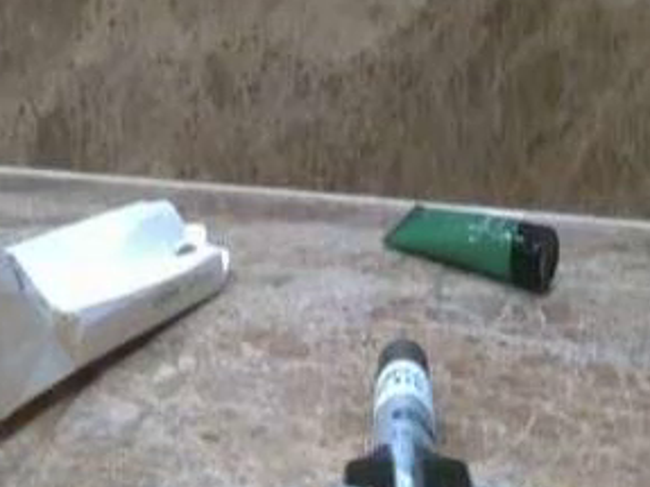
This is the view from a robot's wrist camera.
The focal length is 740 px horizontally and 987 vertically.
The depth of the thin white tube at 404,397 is 0.251 m.
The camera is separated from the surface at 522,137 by 0.476 m.
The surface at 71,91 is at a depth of 0.534 m.
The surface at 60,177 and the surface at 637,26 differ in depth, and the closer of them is the surface at 637,26.
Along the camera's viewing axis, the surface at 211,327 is 0.348 m out.
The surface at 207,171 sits 0.526 m from the camera.
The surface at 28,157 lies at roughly 0.552 m from the camera.
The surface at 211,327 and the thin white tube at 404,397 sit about 0.126 m from each other.
